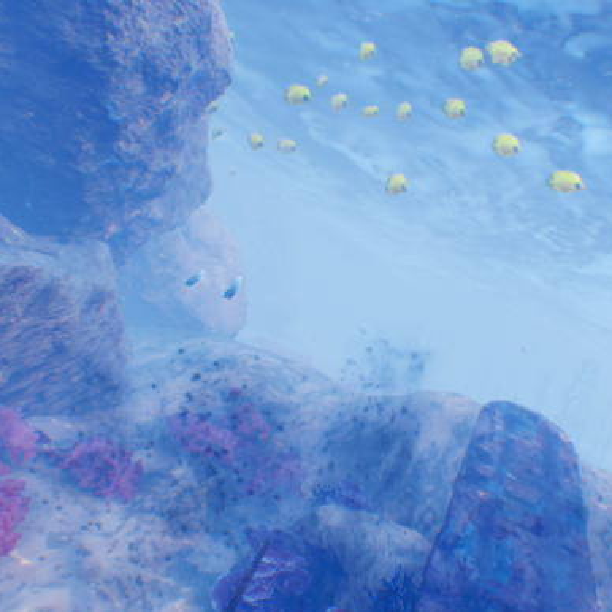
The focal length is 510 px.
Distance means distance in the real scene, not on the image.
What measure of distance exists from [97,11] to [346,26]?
9.37m

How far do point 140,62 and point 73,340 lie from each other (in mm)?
5222

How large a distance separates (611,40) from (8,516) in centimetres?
1494

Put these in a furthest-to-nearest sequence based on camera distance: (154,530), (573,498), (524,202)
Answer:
(524,202) > (154,530) > (573,498)

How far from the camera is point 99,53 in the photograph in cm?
908

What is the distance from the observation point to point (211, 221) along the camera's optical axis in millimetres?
23164

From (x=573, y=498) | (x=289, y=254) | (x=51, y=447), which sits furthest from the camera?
(x=289, y=254)

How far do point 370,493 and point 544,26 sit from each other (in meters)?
11.9

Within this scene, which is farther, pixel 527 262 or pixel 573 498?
pixel 527 262

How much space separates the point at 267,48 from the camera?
20.1m

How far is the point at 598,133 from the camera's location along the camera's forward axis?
1507cm

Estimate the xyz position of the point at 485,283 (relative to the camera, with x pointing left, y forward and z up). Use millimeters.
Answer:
(-19124, 51182, 2429)

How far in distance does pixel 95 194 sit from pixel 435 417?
910 cm

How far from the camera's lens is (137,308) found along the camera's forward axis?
817 inches

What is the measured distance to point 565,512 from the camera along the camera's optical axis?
767 centimetres

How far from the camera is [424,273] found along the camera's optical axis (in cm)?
6370

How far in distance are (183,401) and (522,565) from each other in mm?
9127

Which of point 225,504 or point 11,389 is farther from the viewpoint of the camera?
point 225,504

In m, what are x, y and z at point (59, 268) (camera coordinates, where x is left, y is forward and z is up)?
(4.29, 9.80, 0.67)

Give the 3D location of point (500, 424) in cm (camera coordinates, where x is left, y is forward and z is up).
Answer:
(-367, 908, -221)

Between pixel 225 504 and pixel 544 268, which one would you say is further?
pixel 544 268

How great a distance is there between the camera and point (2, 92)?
32.9 feet

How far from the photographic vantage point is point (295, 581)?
8176 millimetres
